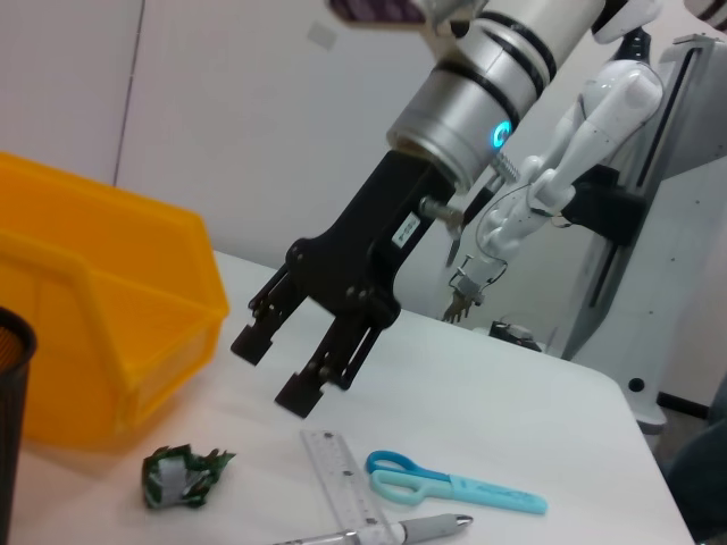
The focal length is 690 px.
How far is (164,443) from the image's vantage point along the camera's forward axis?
42.0 centimetres

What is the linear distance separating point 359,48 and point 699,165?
4.496 ft

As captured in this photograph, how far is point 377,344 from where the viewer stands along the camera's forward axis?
653 mm

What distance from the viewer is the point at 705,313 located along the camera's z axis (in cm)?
269.6

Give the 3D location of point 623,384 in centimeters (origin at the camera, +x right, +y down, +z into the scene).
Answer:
(75.9, 31.0, 198.4)

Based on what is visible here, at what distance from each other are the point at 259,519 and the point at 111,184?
53.7 centimetres

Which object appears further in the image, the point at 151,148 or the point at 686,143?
the point at 686,143

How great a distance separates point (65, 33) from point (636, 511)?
2.003 ft

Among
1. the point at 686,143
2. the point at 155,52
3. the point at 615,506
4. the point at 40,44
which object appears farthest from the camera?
the point at 686,143

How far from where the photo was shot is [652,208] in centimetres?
183.8

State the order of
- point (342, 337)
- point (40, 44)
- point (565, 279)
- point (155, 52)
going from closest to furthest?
1. point (342, 337)
2. point (40, 44)
3. point (155, 52)
4. point (565, 279)

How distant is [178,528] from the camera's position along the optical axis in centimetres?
35.5

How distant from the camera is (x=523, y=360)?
721 mm

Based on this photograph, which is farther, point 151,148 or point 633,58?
point 633,58

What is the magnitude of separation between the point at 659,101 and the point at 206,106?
51.77 inches

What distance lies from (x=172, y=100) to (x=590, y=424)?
0.544 meters

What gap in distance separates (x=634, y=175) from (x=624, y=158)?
64mm

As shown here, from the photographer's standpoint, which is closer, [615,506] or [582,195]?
[615,506]

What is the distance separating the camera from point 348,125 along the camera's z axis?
766 millimetres

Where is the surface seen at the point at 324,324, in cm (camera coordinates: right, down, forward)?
(-3.1, 4.7, 66.5)

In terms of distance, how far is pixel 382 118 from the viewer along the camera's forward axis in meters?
0.763

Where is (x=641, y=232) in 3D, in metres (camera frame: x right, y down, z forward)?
(0.759, -0.116, 1.858)

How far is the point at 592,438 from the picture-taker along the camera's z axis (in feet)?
1.928
